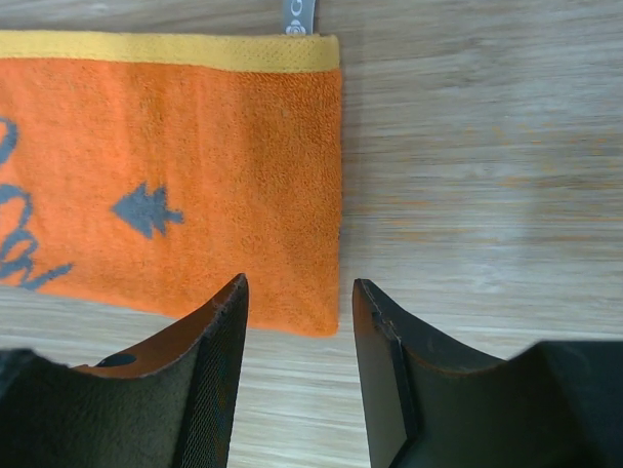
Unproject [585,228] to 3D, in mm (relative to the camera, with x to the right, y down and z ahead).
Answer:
(107, -2, 155)

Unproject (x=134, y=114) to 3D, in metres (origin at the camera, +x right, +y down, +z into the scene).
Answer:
(-0.073, -0.049, 0.166)

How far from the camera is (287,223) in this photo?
0.530ft

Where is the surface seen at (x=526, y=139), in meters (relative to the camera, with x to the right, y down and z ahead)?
(0.080, -0.035, 0.148)

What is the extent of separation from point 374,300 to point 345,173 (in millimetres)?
66

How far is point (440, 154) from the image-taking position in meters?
0.158

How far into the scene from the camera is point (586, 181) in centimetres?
14.9

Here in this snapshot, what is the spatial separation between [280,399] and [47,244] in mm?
147

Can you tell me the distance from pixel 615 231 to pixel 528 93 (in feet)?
0.208

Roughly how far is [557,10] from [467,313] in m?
0.120

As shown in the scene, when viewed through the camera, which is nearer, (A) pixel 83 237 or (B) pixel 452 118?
(B) pixel 452 118

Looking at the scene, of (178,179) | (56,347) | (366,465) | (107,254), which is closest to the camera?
(178,179)

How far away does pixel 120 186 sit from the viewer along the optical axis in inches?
7.10

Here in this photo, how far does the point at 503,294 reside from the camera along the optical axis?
172 mm

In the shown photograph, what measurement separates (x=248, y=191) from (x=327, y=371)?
0.353 feet

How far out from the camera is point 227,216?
167mm

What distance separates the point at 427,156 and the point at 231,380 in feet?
0.359

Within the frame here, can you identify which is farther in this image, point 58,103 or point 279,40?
point 58,103

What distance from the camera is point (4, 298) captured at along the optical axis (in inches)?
9.77

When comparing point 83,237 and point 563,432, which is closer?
point 563,432

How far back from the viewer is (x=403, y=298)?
0.184 metres

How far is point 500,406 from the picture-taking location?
0.151ft

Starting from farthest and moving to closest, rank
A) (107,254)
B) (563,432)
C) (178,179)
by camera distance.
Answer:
1. (107,254)
2. (178,179)
3. (563,432)
